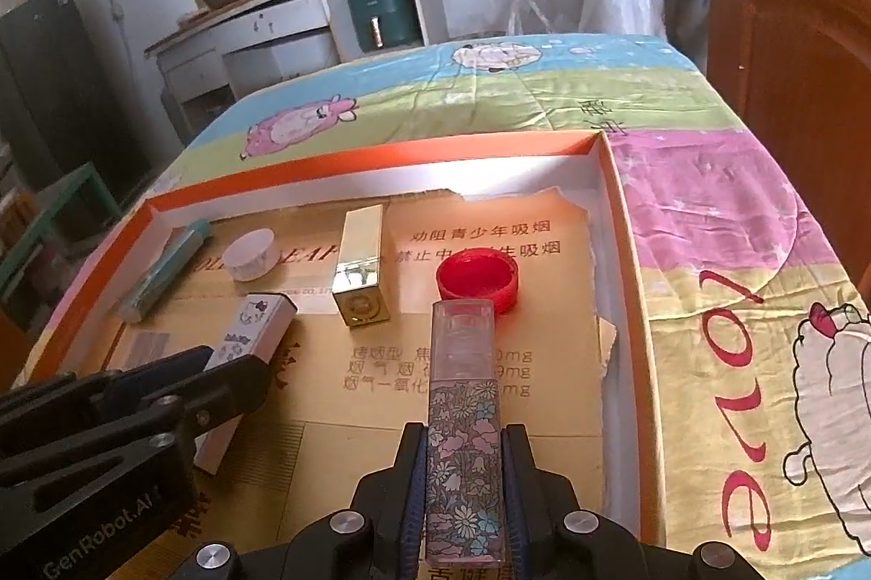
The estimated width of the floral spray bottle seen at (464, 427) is 2 centimeters.
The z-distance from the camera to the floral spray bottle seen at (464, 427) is 12 centimeters.
